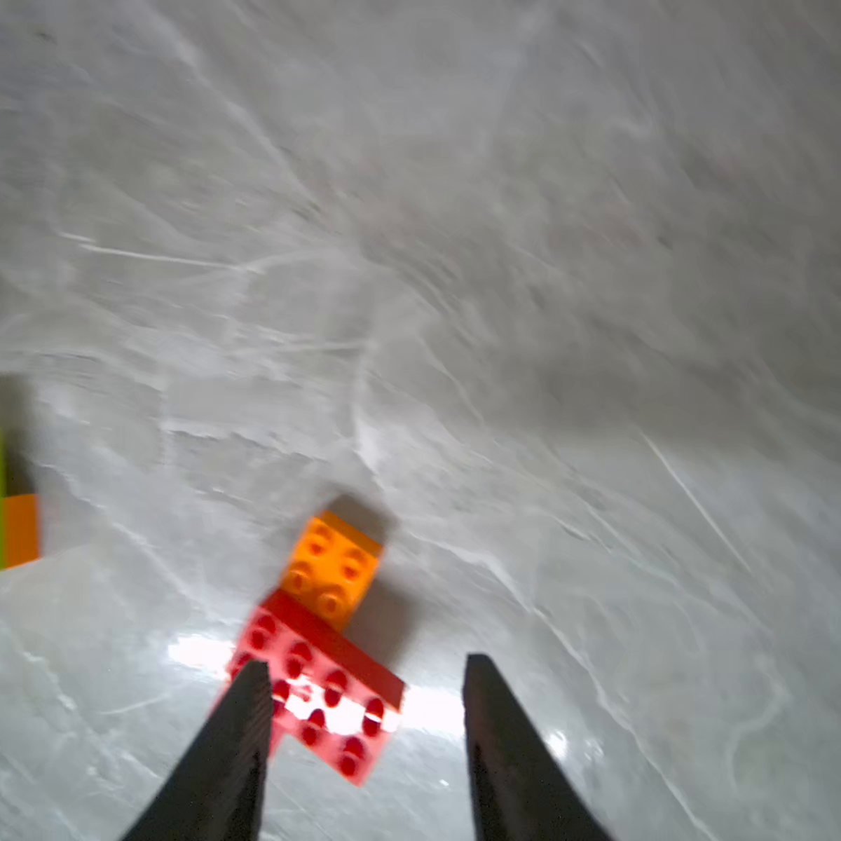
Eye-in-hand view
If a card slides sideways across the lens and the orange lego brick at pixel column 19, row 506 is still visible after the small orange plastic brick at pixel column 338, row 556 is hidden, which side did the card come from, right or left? right
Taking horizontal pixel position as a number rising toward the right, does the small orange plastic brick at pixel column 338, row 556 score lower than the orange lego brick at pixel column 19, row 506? no
